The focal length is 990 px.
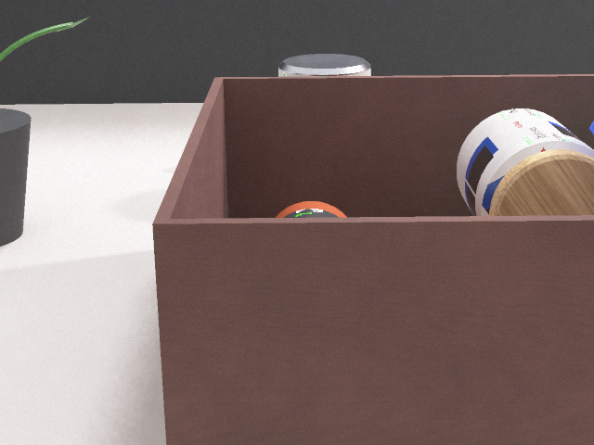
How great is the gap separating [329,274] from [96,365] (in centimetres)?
19.1

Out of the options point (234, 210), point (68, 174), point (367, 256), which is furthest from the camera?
point (68, 174)

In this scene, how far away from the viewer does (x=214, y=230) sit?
0.397m

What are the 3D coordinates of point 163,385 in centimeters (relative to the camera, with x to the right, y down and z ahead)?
(-5.7, 6.9, 42.1)

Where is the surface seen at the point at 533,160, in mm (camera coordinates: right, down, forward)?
(118, -31, 493)

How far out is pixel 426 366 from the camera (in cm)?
41.7

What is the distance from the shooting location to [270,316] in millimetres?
410

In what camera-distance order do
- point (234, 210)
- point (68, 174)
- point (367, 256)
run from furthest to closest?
point (68, 174), point (234, 210), point (367, 256)

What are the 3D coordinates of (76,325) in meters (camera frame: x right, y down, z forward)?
(-0.131, 0.061, 0.586)

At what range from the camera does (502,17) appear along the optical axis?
111.7 centimetres

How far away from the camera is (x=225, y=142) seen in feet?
2.257

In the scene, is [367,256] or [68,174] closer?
[367,256]

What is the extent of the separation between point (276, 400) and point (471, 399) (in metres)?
0.084

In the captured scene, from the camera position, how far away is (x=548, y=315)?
0.409 metres

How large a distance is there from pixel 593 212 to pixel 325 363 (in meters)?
0.172

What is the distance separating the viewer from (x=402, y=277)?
0.403 meters

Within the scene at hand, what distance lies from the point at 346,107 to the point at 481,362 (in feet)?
0.985

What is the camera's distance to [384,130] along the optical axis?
2.245 ft

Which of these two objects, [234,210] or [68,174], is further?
[68,174]

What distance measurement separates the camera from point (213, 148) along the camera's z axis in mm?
594

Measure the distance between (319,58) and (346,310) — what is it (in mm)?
424

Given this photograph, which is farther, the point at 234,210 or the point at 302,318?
the point at 234,210
